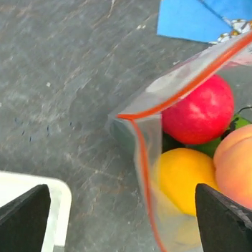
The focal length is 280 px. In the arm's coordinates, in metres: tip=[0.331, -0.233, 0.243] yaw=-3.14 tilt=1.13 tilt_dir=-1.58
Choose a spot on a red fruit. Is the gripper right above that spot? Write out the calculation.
Red fruit: pixel (199, 111)
Going straight down, the gripper lands at: (117, 210)
Offset right in the picture ≈ 0.078 m
Offset up in the picture ≈ 0.088 m
Picture right, in the arm's axes = (cos(yaw), sin(yaw)) = (cos(-3.14), sin(-3.14)) = (-1.000, -0.002)
Picture up, in the arm's axes = (-sin(yaw), cos(yaw)) = (0.002, -1.000)
Move = offset right × picture right + offset up × picture up = 0.078 × (-1.000, -0.002) + 0.088 × (0.002, -1.000) = (-0.078, -0.088) m
Target = tip + move = (0.331, -0.233) + (-0.078, -0.088) = (0.253, -0.321) m
Length of the move = √((-0.078)² + (-0.088)²) = 0.118 m
Lined up (within 0.02 m)? 0.118 ≥ 0.02, so no
